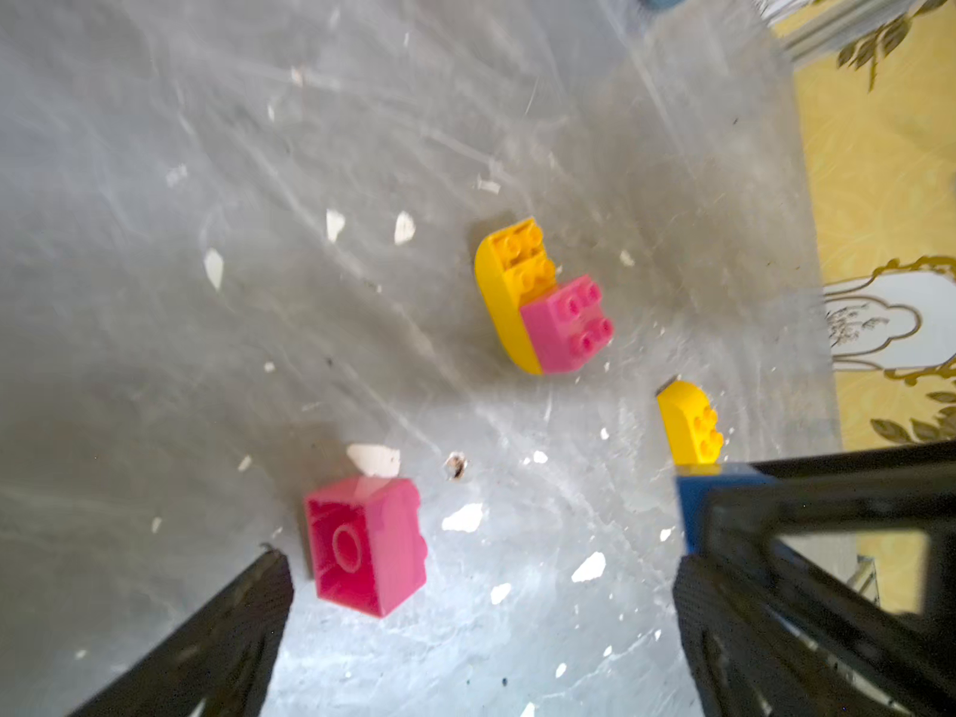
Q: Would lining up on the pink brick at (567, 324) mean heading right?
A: yep
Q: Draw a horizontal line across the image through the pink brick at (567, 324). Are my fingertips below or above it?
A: below
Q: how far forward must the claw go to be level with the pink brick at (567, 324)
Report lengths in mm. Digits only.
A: 93
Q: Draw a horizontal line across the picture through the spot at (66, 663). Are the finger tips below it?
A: nope
